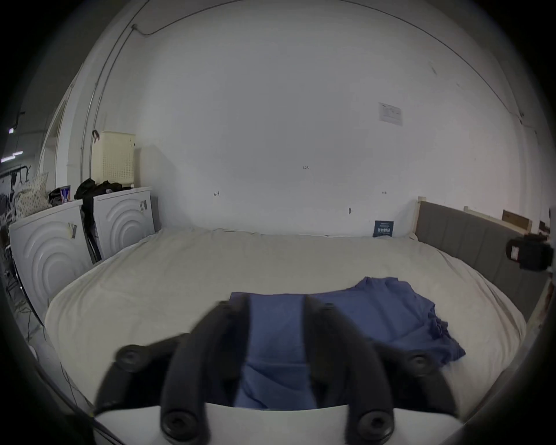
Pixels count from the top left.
[request] what depth is the surface at (379, 199) at
(Unit: mm)
[reply] 1081 millimetres.
[request] The surface at (272, 274) further away than the surface at (290, 162)? Answer yes or no.
[reply] No.
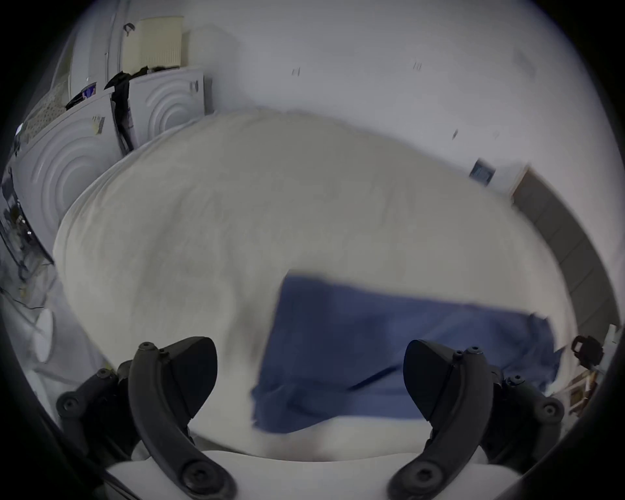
[request] what depth is the surface at (456, 229) at
(Unit: mm)
[reply] 346 millimetres.
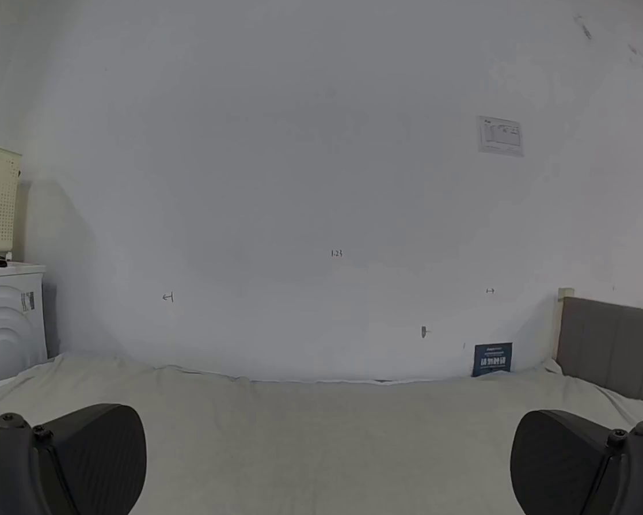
[request] what depth is the surface at (45, 306) at
(Unit: mm)
[reply] 1177 millimetres.
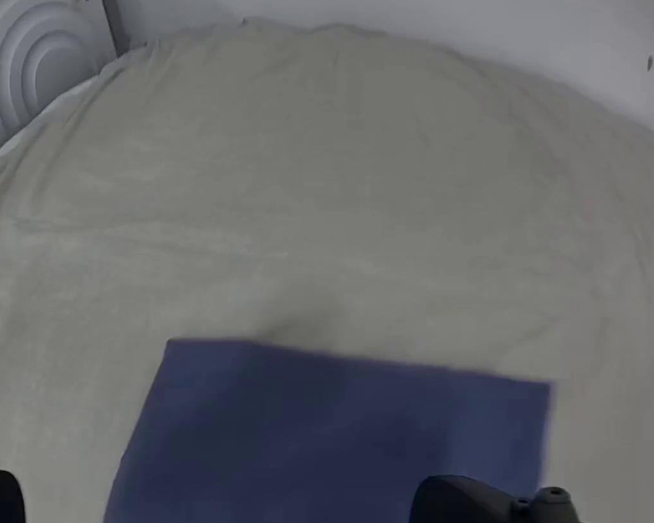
[request] what depth is the surface at (219, 426) at
(Unit: mm)
[reply] 185 millimetres.
